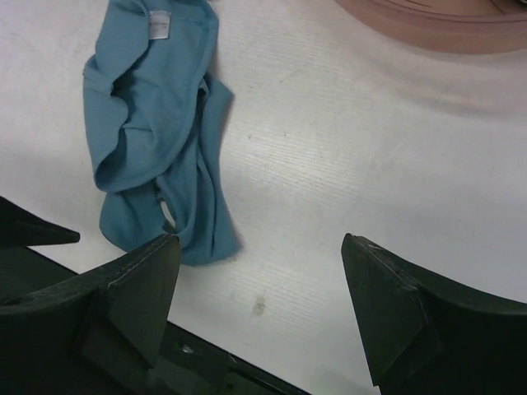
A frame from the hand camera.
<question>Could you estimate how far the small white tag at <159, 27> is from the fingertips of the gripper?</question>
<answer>Roughly 0.319 m</answer>
